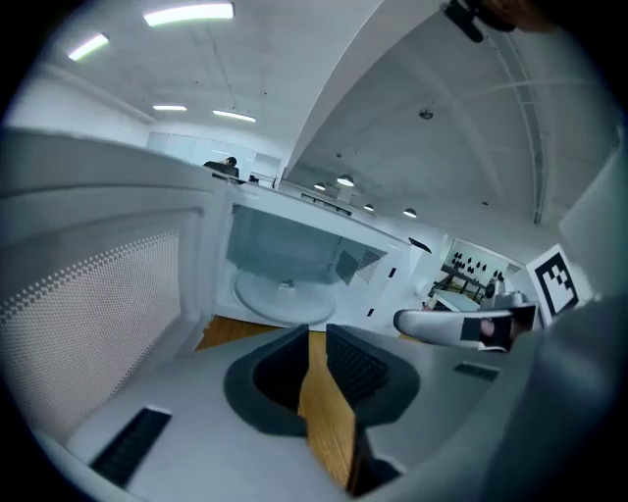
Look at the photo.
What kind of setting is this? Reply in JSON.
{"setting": "bright indoor room with white walls and ceiling lights"}
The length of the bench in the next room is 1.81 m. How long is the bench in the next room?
The bench in the next room is 1.81 m long.
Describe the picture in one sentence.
A fisheye view from a gripper shows its dark fingers in front of an open white microwave with a round plate inside, in a bright white room.
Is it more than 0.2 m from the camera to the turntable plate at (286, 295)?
Yes.
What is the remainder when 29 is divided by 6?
The remainder is 5.
